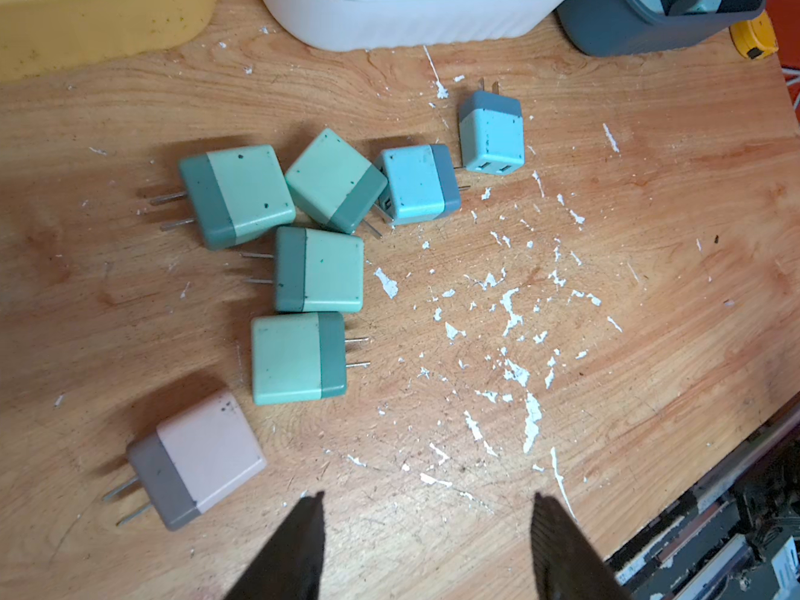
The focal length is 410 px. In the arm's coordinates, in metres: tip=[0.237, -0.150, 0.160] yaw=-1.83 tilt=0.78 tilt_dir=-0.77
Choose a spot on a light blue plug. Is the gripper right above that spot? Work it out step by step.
Light blue plug: pixel (490, 114)
Spot straight below the gripper: (307, 431)
Error right in the picture ≈ 0.109 m
Error up in the picture ≈ 0.191 m
Picture right, in the arm's axes = (cos(yaw), sin(yaw)) = (cos(-1.83), sin(-1.83)) = (-0.256, -0.967)
Picture up, in the arm's axes = (-sin(yaw), cos(yaw)) = (0.967, -0.256)
Move = error right × picture right + error up × picture up = 0.109 × (-0.256, -0.967) + 0.191 × (0.967, -0.256) = (0.157, -0.154) m
Goal = tip + move = (0.237, -0.150) + (0.157, -0.154) = (0.394, -0.304) m
Distance to move = √(0.157² + (-0.154)²) = 0.220 m
Lined up (within 0.02 m)? 0.220 ≥ 0.02, so no
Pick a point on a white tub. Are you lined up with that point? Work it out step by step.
White tub: pixel (341, 16)
Spot straight below the gripper: (307, 431)
Error right in the picture ≈ 0.000 m
Error up in the picture ≈ 0.207 m
Picture right, in the arm's axes = (cos(yaw), sin(yaw)) = (cos(-1.83), sin(-1.83)) = (-0.256, -0.967)
Picture up, in the arm's axes = (-sin(yaw), cos(yaw)) = (0.967, -0.256)
Move = error right × picture right + error up × picture up = 0.000 × (-0.256, -0.967) + 0.207 × (0.967, -0.256) = (0.200, -0.053) m
Goal = tip + move = (0.237, -0.150) + (0.200, -0.053) = (0.437, -0.203) m
Distance to move = √(0.200² + (-0.053)²) = 0.207 m
Lined up (within 0.02 m)? 0.207 ≥ 0.02, so no
